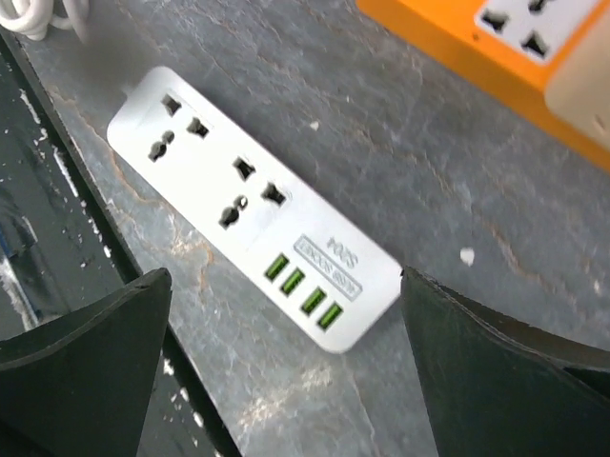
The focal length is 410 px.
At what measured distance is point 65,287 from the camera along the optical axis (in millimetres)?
235

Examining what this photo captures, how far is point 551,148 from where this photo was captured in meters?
0.190

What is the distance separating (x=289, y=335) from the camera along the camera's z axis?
8.27 inches

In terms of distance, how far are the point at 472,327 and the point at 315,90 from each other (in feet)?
0.508

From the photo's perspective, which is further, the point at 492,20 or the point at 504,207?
the point at 504,207

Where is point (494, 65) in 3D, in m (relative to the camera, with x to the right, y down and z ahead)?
(0.078, -0.068, 0.172)

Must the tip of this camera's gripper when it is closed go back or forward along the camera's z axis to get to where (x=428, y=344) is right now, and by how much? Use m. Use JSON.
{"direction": "back", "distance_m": 0.027}

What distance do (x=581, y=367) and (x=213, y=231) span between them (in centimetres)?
15.2

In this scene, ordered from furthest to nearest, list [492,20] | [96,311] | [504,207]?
1. [504,207]
2. [492,20]
3. [96,311]

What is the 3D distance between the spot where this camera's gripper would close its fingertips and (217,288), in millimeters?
81

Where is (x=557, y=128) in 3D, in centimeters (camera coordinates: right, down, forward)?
(10.9, -4.4, 18.2)

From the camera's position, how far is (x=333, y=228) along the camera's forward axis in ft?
0.582

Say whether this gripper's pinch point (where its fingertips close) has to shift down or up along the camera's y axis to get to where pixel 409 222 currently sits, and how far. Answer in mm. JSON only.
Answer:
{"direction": "up", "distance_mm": 21}

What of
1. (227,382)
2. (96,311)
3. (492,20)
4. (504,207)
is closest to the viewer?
(96,311)

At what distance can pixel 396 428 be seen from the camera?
198 mm

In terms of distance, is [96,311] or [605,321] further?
[605,321]

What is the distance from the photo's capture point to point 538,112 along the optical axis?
0.593 feet

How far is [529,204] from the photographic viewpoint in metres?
0.191

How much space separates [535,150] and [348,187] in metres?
0.086

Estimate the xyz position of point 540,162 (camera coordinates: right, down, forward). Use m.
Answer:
(0.107, -0.030, 0.191)

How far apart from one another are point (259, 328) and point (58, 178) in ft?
0.497

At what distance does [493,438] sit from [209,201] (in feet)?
0.476

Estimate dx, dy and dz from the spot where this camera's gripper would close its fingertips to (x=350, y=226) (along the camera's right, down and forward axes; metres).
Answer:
(0.026, -0.019, 0.027)

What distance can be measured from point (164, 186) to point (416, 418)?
16.3 cm

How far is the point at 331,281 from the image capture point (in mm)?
176

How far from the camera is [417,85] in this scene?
0.203m

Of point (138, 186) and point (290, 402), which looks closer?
point (290, 402)
